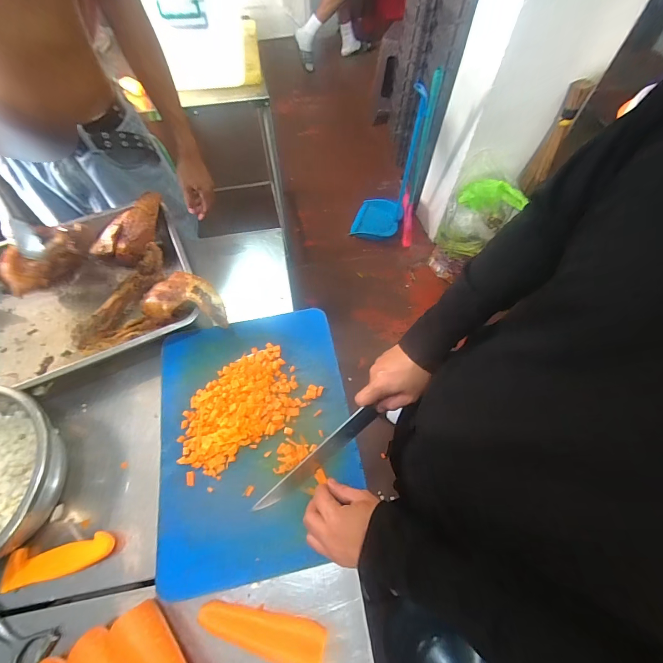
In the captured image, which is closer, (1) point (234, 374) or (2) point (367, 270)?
(1) point (234, 374)

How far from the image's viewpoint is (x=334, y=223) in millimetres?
1820

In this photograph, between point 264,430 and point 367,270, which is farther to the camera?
point 367,270

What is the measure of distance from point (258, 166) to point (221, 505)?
5.677 ft

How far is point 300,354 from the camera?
0.587m

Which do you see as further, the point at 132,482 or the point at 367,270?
the point at 367,270

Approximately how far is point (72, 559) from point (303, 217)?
5.405 feet

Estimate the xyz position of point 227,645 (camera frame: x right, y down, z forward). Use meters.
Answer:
(-0.132, 0.395, 0.419)

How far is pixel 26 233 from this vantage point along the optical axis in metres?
0.544

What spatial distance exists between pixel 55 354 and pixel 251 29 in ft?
4.026

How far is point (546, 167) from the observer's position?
1.377 m

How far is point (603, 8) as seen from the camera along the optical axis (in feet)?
3.426

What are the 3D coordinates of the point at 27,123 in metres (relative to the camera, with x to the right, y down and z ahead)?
(-0.621, -0.427, 0.678)

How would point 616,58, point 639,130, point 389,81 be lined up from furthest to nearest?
point 389,81
point 616,58
point 639,130

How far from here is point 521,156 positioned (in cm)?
141.8

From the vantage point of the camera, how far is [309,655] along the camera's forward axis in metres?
0.414

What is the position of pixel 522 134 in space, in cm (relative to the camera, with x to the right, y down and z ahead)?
(77.3, -79.7, 134.8)

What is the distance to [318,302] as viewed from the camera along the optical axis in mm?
1586

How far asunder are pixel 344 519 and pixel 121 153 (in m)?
0.840

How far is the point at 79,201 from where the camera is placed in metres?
0.793

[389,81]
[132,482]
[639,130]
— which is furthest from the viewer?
[389,81]

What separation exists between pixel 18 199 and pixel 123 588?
0.905 meters

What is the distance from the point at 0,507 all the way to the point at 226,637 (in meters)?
0.348
